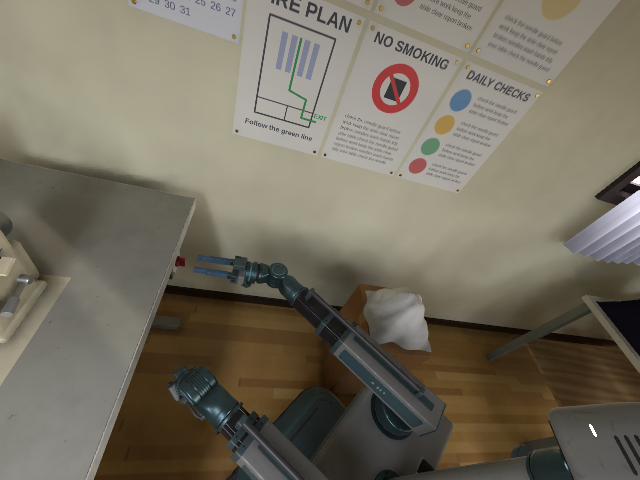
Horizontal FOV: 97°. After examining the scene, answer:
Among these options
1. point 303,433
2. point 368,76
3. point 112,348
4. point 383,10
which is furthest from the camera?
point 303,433

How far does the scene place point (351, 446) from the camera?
774 millimetres

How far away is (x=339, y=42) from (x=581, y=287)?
1903mm

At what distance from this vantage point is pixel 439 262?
1403 millimetres

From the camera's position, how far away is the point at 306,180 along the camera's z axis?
3.304ft

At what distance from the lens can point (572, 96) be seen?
2.741ft

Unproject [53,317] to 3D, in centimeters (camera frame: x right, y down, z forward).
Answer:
(-55.6, 16.2, 59.4)

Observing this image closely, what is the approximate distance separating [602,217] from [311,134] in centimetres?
120.9

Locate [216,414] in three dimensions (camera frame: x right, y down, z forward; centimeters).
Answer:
(-22.3, 37.5, 61.2)

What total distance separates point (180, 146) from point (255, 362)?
40.18 inches

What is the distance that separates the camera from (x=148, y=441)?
42.25 inches

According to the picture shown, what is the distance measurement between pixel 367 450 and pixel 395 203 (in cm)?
80.6

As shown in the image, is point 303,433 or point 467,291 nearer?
point 303,433

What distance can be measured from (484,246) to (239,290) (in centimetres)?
122.6

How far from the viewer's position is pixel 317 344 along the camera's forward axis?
1.542m

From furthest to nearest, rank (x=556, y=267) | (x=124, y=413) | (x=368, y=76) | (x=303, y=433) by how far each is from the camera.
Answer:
(x=556, y=267) → (x=124, y=413) → (x=303, y=433) → (x=368, y=76)

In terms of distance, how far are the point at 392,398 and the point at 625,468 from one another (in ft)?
1.770

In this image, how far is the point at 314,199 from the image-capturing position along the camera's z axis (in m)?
1.072

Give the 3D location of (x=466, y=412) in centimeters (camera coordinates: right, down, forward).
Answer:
(79.9, 94.1, 155.3)

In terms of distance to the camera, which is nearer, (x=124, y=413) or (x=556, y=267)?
(x=124, y=413)

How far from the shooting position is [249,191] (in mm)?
1030

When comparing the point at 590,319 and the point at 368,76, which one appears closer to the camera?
the point at 368,76

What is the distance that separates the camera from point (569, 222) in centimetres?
123.6
